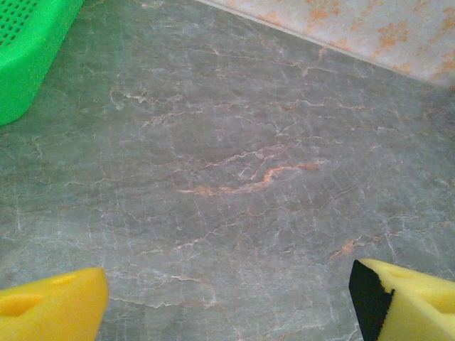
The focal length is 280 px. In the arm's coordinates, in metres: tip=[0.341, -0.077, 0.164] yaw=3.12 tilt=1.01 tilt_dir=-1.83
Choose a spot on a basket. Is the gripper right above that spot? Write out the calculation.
Basket: at (33, 25)
Going straight down, the gripper lands at: (164, 306)
Error right in the picture ≈ -0.117 m
Error up in the picture ≈ 0.162 m
Picture right, in the arm's axes = (cos(yaw), sin(yaw)) = (cos(3.12), sin(3.12)) = (-1.000, 0.022)
Picture up, in the arm's axes = (-sin(yaw), cos(yaw)) = (-0.022, -1.000)
Move = error right · picture right + error up · picture up = -0.117 · (-1.000, 0.022) + 0.162 · (-0.022, -1.000) = (0.113, -0.165) m
Goal = tip + move = (0.341, -0.077) + (0.113, -0.165) = (0.454, -0.242) m
Length of the move = √(0.113² + (-0.165)²) = 0.200 m
Lined up (within 0.02 m)? 0.200 ≥ 0.02, so no
